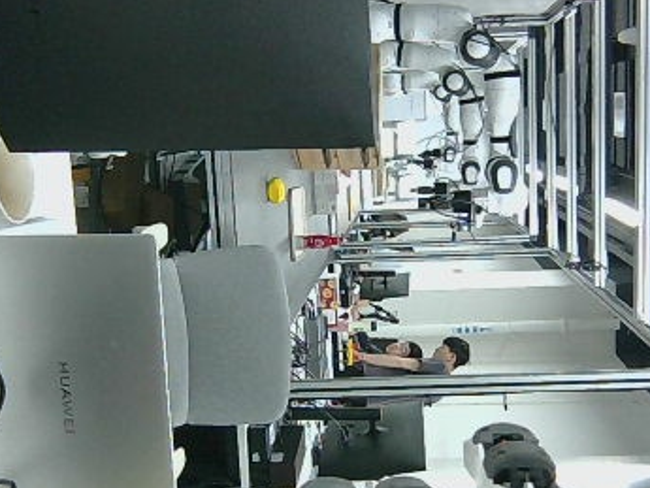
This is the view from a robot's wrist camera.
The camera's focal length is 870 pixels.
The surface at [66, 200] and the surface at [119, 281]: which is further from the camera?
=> the surface at [66, 200]
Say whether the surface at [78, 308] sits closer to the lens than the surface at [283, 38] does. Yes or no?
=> no
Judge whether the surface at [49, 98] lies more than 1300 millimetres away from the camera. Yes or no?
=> no
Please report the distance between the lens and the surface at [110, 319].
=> about 803 millimetres
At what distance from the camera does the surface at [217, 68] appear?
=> about 710 millimetres
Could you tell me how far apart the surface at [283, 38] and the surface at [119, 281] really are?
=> about 267 millimetres
